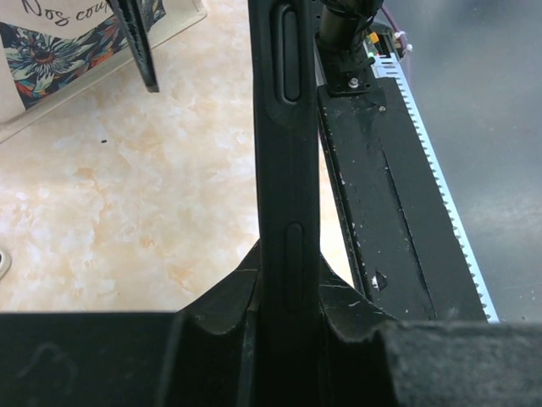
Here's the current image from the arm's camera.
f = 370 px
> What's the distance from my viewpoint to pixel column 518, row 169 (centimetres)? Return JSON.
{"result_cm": 45.0}
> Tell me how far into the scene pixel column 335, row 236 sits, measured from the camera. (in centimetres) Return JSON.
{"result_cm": 40.2}
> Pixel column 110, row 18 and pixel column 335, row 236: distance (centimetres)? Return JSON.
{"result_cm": 31.5}
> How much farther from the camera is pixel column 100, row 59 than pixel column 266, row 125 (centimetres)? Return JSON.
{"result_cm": 35.3}
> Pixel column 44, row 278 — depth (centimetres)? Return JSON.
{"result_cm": 36.2}
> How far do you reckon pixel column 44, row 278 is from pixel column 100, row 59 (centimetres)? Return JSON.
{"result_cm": 24.8}
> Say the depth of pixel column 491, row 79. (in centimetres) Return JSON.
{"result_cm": 51.9}
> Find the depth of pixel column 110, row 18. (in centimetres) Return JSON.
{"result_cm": 35.7}
